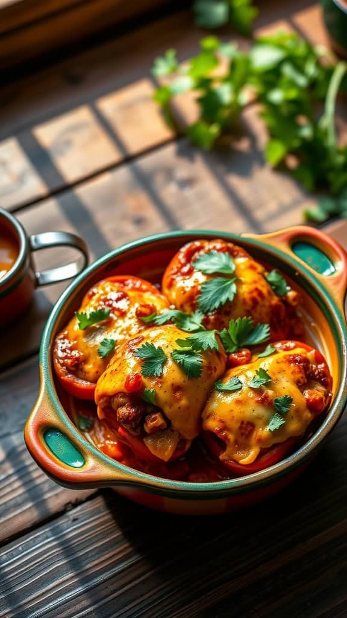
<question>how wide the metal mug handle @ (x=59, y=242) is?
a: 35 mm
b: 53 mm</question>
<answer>a</answer>
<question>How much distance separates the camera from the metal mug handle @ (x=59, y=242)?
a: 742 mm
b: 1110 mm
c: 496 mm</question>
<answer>a</answer>
